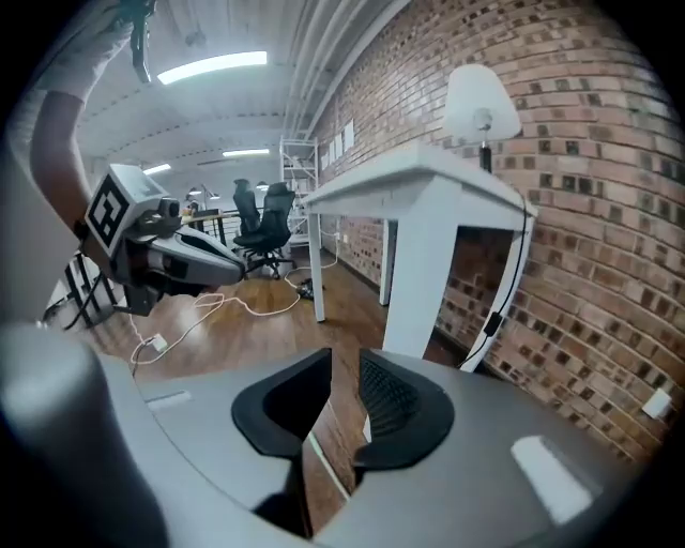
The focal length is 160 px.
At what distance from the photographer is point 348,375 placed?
2.154ft

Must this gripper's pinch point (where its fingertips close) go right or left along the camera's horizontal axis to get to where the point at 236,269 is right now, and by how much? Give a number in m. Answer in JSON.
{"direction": "left", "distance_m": 0.111}

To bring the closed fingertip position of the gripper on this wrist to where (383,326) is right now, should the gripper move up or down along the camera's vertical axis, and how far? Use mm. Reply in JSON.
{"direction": "down", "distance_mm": 310}

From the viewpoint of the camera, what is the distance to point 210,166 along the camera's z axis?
11.815 ft

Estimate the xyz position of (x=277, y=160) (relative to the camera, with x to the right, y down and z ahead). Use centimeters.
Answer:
(-224.0, -363.2, 451.8)

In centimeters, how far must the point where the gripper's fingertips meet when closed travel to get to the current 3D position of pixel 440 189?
16.2

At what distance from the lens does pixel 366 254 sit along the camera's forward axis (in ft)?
4.76

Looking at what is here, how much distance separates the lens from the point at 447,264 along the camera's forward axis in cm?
17.0

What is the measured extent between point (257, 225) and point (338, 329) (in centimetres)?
190.2

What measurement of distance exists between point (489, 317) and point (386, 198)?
0.59 meters

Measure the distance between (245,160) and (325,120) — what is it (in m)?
3.88

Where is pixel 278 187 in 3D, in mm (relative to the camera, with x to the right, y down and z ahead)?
(-838, -1029, 1822)

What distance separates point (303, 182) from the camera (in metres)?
3.08

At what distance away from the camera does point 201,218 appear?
4.141ft

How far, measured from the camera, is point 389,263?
107.9cm

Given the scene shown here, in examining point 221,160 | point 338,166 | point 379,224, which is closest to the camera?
point 379,224

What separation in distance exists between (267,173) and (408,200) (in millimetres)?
6005

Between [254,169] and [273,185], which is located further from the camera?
[254,169]

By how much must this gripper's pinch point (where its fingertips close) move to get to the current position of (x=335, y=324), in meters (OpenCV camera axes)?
(-0.055, 0.302, 0.890)

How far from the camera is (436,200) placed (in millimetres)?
132

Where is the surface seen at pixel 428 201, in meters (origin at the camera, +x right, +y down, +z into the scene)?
(0.080, -0.065, 0.139)

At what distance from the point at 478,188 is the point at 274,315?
1.21 meters

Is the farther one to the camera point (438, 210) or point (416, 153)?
point (438, 210)

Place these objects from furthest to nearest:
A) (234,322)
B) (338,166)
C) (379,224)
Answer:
(338,166) → (379,224) → (234,322)

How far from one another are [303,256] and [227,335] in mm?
1748

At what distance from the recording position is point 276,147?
4.05 metres

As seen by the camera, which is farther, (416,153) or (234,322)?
(234,322)
